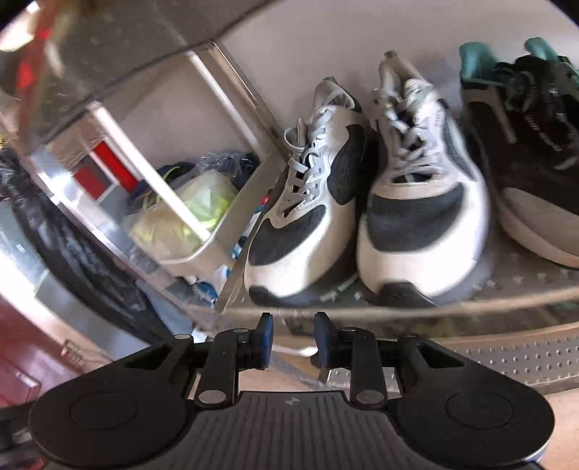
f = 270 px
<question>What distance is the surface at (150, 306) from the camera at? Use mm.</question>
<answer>510</answer>
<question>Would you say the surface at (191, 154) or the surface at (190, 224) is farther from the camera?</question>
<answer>surface at (191, 154)</answer>
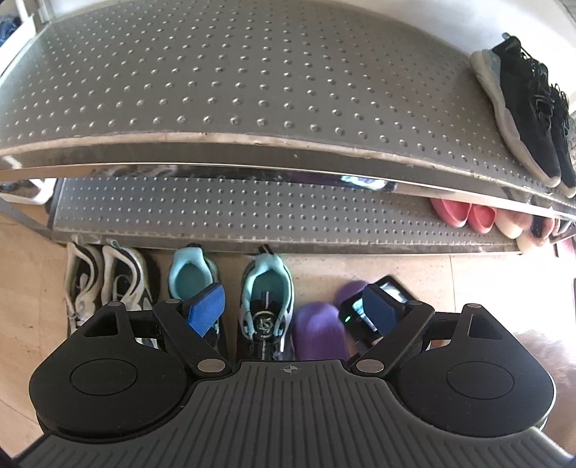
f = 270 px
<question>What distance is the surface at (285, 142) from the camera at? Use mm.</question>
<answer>183</answer>
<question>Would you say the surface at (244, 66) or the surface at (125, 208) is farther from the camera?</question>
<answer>surface at (125, 208)</answer>
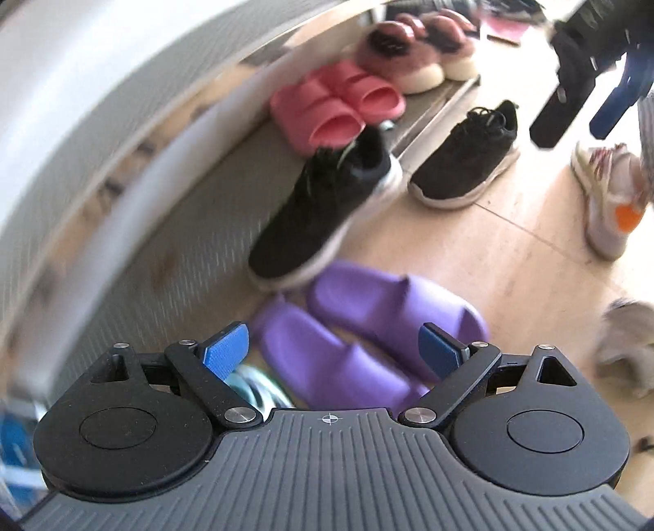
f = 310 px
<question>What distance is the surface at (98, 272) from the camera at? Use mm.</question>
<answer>427</answer>
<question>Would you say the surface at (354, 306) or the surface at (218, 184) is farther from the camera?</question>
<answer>surface at (218, 184)</answer>
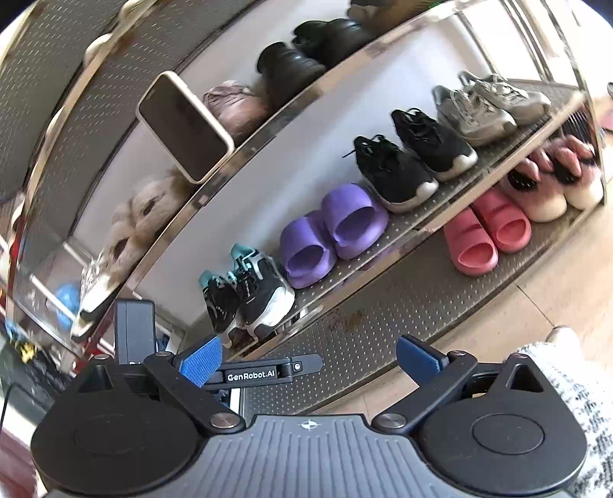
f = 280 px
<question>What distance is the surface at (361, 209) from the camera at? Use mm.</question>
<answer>491</answer>
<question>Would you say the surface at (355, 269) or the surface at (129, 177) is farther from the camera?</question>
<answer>surface at (129, 177)</answer>
